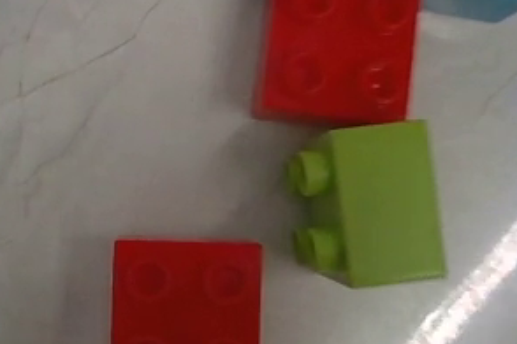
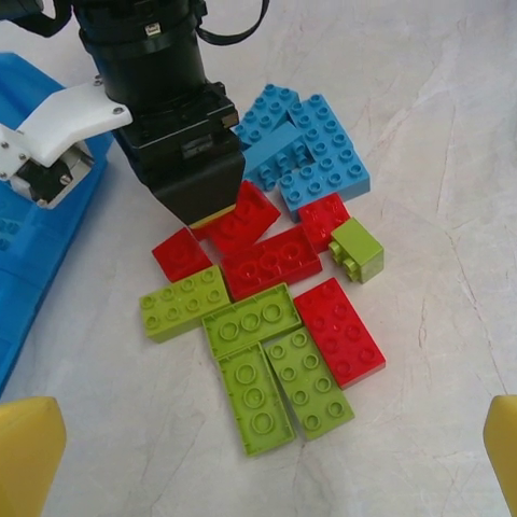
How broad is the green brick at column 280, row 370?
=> I'd put it at 3.1cm.
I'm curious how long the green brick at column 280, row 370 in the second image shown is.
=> around 6.3cm
